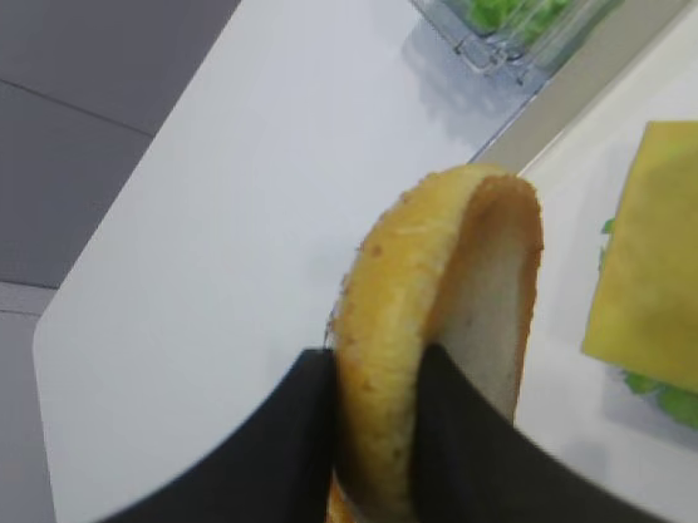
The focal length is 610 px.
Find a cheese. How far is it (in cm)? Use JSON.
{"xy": [684, 264], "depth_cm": 20.7}
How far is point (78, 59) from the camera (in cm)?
75.7
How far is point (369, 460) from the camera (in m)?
0.11
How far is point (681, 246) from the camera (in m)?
0.21
